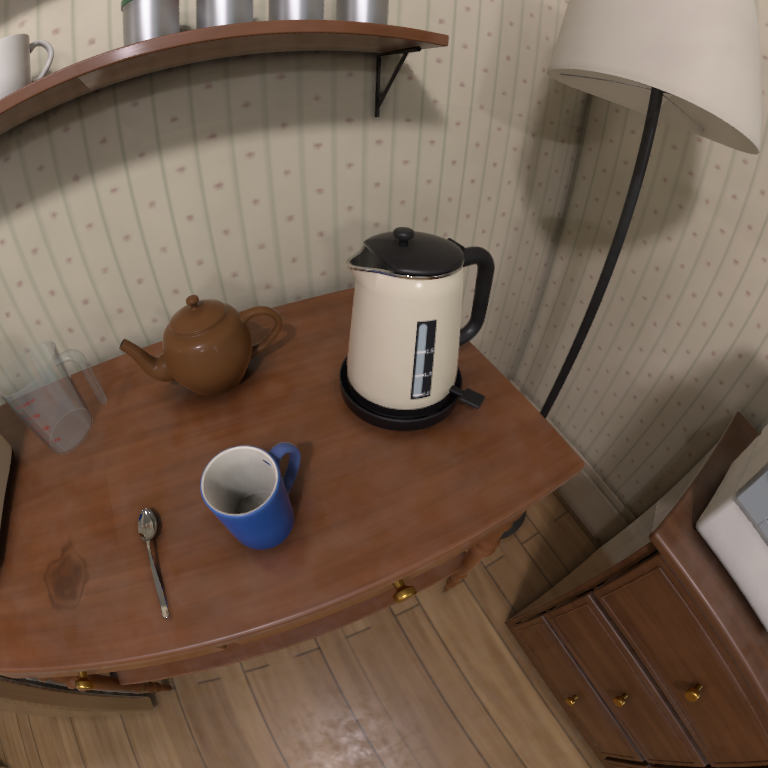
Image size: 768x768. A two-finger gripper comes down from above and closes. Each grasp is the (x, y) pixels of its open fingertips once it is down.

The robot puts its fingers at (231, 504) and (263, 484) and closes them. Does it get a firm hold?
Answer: No

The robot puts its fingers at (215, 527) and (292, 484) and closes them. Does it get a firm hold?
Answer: Yes

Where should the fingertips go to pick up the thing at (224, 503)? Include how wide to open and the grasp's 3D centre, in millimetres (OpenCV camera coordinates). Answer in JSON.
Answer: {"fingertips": [[209, 515], [285, 473]], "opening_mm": 90, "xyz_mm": [-135, 110, 328]}

